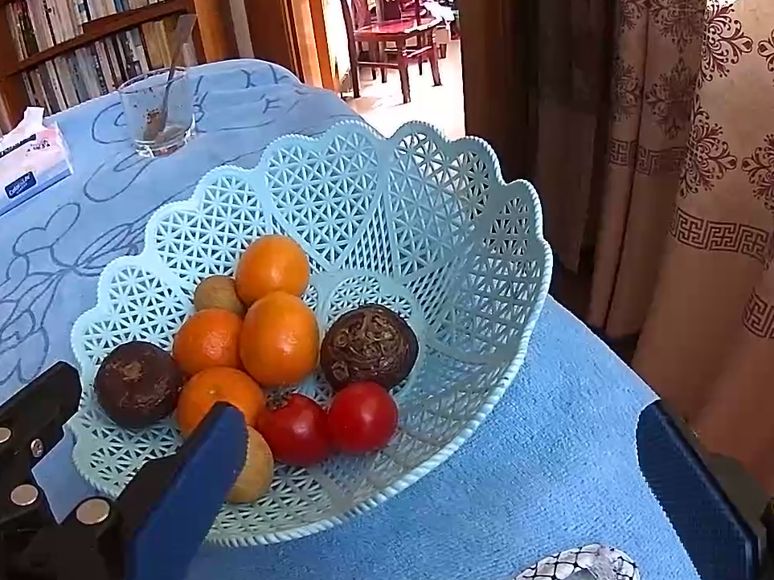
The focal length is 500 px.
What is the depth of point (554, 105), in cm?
103.1
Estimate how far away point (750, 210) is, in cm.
57.7
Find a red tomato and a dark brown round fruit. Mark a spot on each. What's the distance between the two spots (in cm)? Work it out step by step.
Red tomato: at (360, 415), depth ≈ 16.3 cm
Dark brown round fruit: at (137, 382), depth ≈ 16.8 cm
Difference across the image ≈ 9.4 cm
Depth difference = 16.8 − 16.3 = 0.5 cm
Straight-line distance = √(difference across the image² + depth difference²) = √(9.4² + 0.5²) = 9.4 cm
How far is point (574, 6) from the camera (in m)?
0.889
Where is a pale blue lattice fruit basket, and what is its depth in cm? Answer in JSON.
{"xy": [413, 223], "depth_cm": 24.3}
